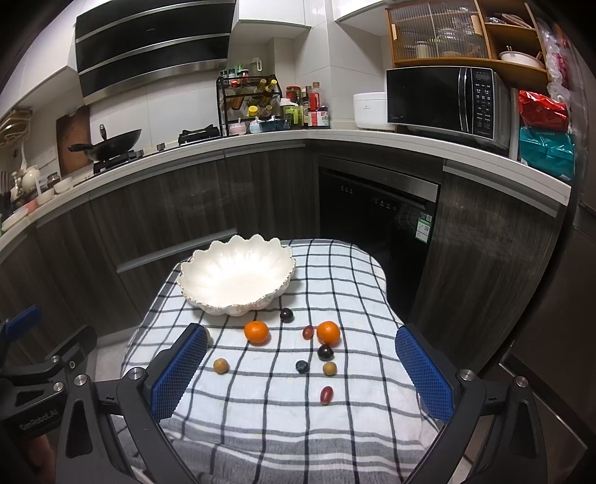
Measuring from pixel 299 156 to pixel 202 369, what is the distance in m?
0.895

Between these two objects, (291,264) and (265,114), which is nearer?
(291,264)

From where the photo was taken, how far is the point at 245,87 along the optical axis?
970 mm

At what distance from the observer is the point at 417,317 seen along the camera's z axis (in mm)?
690

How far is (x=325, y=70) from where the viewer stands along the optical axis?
2.846ft

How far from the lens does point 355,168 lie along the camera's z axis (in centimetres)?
75.7

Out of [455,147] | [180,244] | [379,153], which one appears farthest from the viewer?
[180,244]

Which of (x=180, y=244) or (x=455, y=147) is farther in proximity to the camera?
(x=180, y=244)

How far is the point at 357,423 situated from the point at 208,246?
2.876ft

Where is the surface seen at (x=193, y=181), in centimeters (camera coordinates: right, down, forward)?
(-41.5, -29.3, 78.5)

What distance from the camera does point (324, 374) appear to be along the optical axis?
0.339 metres

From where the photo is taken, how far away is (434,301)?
0.607 meters

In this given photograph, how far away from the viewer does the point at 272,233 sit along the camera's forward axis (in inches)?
42.18

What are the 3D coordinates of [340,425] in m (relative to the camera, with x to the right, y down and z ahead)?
(0.054, 0.232, 0.251)

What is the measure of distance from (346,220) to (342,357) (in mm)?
646

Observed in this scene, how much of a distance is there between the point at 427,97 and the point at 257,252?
2.474 ft

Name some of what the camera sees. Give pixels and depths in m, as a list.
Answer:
- small tan fruit [221,366]: 0.339 m
- checked cloth [294,417]: 0.274 m
- empty white scalloped bowl [237,277]: 0.577 m

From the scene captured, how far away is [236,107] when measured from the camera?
1.088 m
